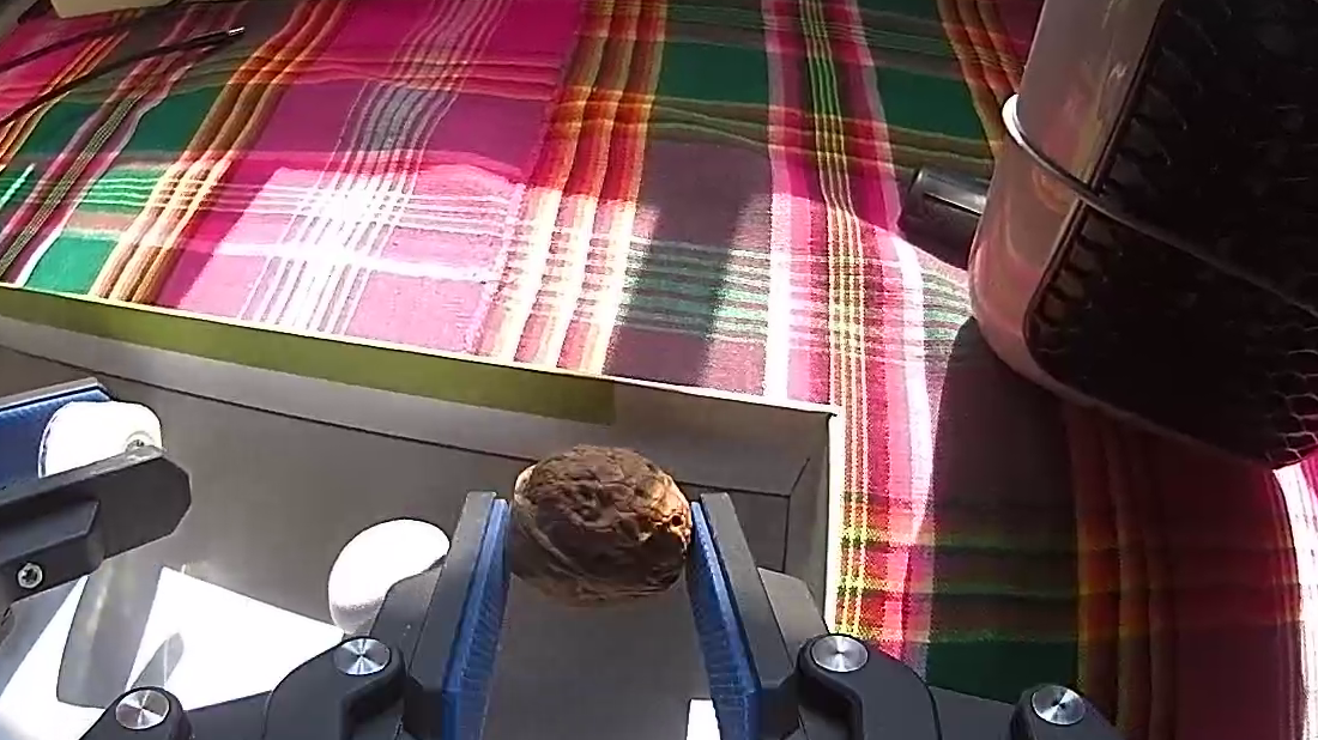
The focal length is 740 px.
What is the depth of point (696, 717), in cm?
11.9
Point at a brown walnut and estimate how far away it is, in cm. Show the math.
Location: (602, 523)
Opposite edges: (511, 524), (690, 524)
Span in the image = 690 − 511 = 179 px
Physical span ≈ 2.8 cm
Depth = focal length × physical span / span in the image = 740 × 2.8 / 179 = 11.6 cm
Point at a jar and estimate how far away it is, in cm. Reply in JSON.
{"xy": [98, 431], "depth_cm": 12.2}
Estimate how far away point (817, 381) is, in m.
0.163
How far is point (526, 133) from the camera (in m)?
0.218
